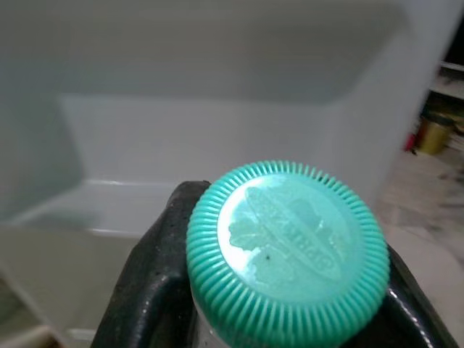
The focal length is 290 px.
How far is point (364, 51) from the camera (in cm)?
18.3
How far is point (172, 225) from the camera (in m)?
0.065
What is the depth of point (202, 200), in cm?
6.3
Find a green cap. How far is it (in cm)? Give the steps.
Location: (287, 254)
Endpoints: (187, 254), (387, 254)
Span in the image = 387 - 187 = 200 px
Actual span ≈ 4.1 cm
Distance from the camera = focal length × actual span / span in the image = 290 × 4.1 / 200 = 5.9 cm
